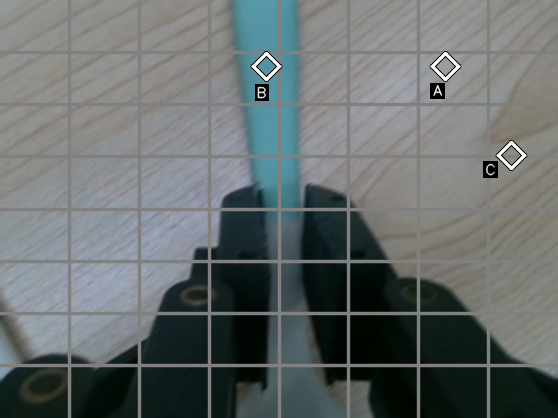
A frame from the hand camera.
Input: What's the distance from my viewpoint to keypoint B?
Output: about 116 mm
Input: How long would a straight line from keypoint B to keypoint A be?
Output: about 50 mm
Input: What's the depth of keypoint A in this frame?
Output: about 126 mm
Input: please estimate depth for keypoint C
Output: about 123 mm
